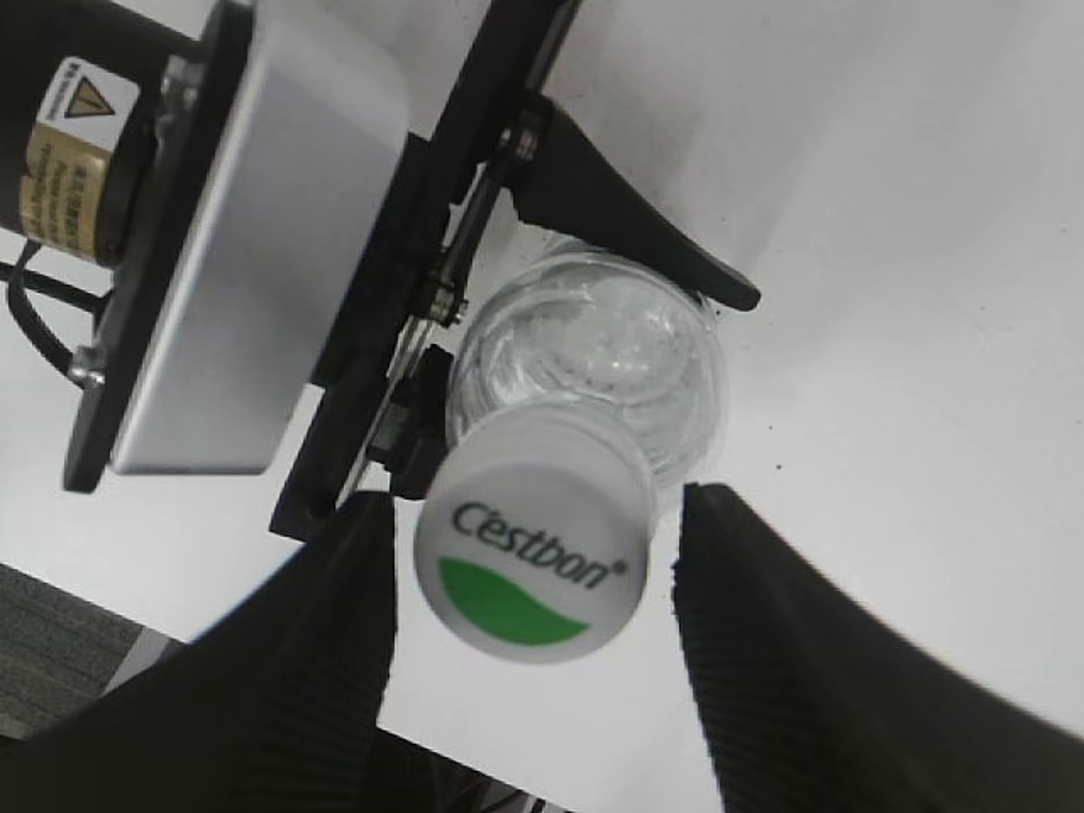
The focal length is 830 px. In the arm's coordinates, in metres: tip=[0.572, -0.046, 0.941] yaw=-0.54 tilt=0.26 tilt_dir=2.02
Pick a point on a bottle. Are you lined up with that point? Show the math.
Bottle: pixel (547, 585)
Spot straight below the gripper: (538, 549)
Error right in the image ~ 0.004 m
Error up in the image ~ 0.001 m
Image right, in the arm's axes = (cos(yaw), sin(yaw)) = (cos(-0.54), sin(-0.54)) = (0.858, -0.514)
Image up, in the arm's axes = (-sin(yaw), cos(yaw)) = (0.514, 0.858)
Move = error right * image right + error up * image up = 0.004 * (0.858, -0.514) + 0.001 * (0.514, 0.858) = (0.004, -0.001) m
Target = tip + move = (0.572, -0.046) + (0.004, -0.001) = (0.576, -0.047) m
Length of the move = sqrt(0.004**2 + (-0.001)**2) = 0.004 m
Lined up (within 0.02 m)? 0.004 < 0.02, so yes
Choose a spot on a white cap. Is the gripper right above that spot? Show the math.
White cap: pixel (536, 524)
Spot straight below the gripper: (538, 549)
Error right in the image ~ 0.002 m
Error up in the image ~ 0.010 m
Image right, in the arm's axes = (cos(yaw), sin(yaw)) = (cos(-0.54), sin(-0.54)) = (0.858, -0.514)
Image up, in the arm's axes = (-sin(yaw), cos(yaw)) = (0.514, 0.858)
Move = error right * image right + error up * image up = 0.002 * (0.858, -0.514) + 0.010 * (0.514, 0.858) = (0.007, 0.008) m
Target = tip + move = (0.572, -0.046) + (0.007, 0.008) = (0.579, -0.038) m
Length of the move = sqrt(0.007**2 + 0.008**2) = 0.011 m
Lined up (within 0.02 m)? 0.011 < 0.02, so yes
